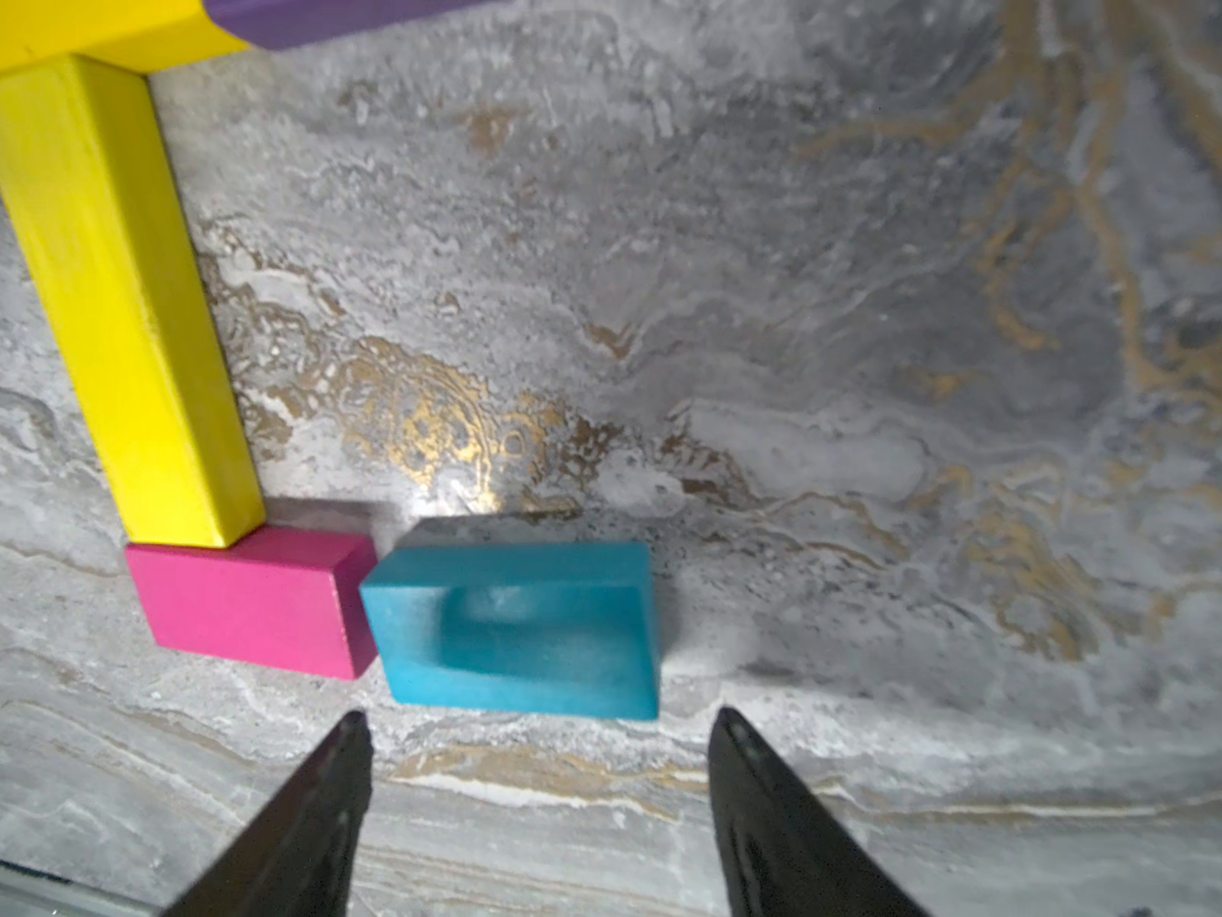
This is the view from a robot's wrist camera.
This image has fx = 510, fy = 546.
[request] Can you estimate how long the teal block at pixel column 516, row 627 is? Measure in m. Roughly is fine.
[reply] Best guess, 0.06 m.
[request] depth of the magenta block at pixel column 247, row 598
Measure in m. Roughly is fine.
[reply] About 0.12 m.
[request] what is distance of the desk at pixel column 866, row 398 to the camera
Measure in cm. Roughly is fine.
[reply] Roughly 9 cm from the viewpoint.
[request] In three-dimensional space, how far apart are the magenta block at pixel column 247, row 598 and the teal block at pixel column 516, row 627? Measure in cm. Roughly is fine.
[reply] approx 7 cm
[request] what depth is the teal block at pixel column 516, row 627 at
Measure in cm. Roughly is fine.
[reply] Its depth is about 10 cm.
